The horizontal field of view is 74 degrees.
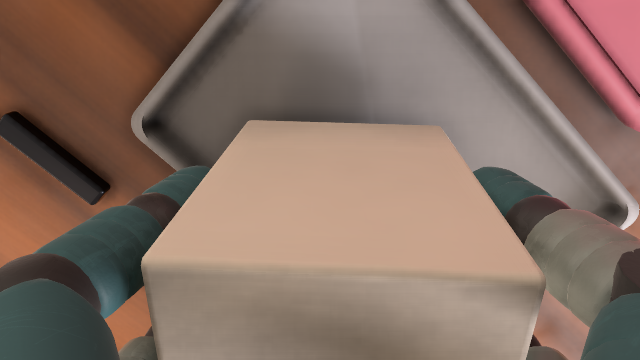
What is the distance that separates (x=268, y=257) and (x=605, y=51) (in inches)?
5.62

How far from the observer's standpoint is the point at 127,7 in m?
0.16

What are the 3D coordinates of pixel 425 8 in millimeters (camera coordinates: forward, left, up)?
(152, -37, 61)

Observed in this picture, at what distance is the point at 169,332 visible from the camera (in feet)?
0.26

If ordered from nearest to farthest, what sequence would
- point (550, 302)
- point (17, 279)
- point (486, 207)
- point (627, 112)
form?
point (17, 279) → point (486, 207) → point (627, 112) → point (550, 302)

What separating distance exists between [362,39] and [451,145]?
54mm

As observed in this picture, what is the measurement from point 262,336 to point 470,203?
5.2 cm

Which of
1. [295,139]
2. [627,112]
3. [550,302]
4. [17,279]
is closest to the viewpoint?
[17,279]

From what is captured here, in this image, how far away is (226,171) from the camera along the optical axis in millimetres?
110

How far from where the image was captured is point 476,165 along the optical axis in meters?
0.17

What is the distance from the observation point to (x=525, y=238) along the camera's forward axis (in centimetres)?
9.1

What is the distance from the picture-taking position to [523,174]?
0.17 metres

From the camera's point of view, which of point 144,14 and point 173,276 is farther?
point 144,14

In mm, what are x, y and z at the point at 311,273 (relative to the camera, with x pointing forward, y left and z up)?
(73, 1, -16)

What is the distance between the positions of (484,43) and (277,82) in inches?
2.98

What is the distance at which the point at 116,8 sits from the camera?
16.3 cm

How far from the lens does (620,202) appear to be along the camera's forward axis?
0.17 metres

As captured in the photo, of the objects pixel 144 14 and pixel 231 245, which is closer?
pixel 231 245

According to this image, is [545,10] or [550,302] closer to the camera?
[545,10]

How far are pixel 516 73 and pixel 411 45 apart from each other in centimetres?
3.8

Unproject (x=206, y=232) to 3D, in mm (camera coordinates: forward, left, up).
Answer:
(82, 22, -10)

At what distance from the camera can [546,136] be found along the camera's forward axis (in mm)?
167

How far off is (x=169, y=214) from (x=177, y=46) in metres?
0.09
